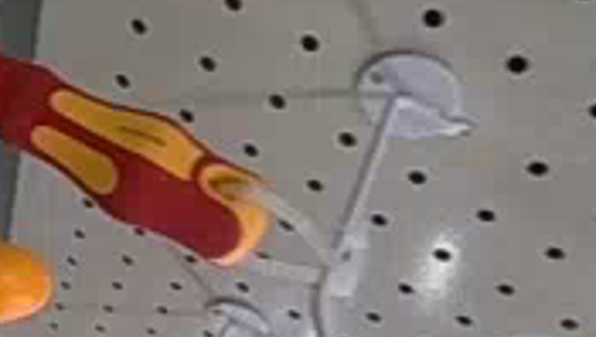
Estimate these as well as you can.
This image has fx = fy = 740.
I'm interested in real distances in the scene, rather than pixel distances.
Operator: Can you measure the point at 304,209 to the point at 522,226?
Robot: 8.3 cm
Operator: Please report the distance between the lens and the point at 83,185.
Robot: 19.1 cm
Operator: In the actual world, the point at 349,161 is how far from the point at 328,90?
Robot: 3.3 cm
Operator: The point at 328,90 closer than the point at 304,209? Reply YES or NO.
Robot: YES
